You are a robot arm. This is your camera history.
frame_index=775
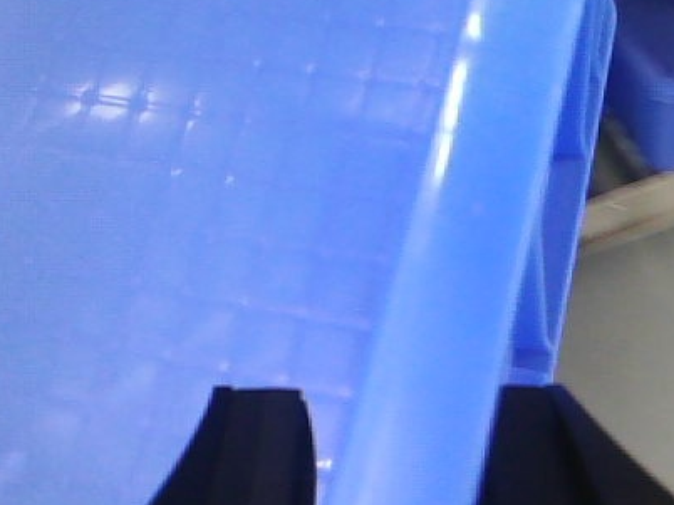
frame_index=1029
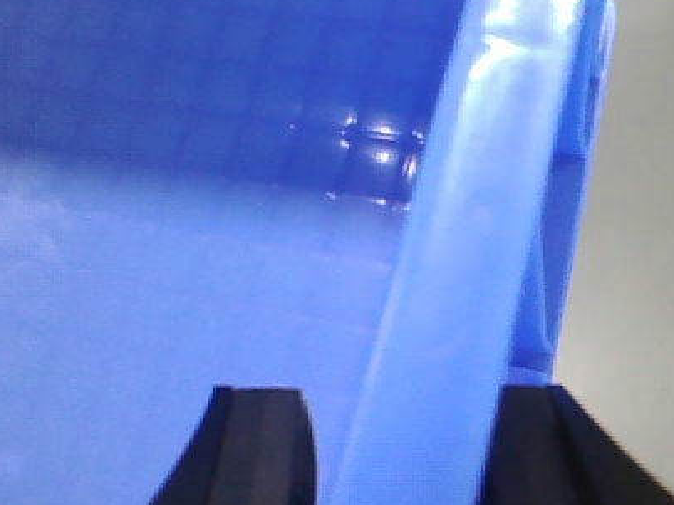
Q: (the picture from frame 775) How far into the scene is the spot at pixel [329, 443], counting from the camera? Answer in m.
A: 0.298 meters
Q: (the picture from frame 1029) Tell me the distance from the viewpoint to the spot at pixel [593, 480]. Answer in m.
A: 0.089 meters
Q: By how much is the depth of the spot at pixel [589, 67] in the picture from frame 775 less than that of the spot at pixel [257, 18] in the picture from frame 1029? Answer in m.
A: 0.097 meters
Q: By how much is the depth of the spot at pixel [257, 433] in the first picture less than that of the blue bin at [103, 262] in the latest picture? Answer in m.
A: 0.194 meters
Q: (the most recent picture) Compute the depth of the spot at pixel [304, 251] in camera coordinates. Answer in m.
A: 0.286 meters
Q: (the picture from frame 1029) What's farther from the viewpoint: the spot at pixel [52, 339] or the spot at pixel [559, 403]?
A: The spot at pixel [52, 339]
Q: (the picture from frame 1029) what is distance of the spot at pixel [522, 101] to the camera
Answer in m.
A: 0.134 meters
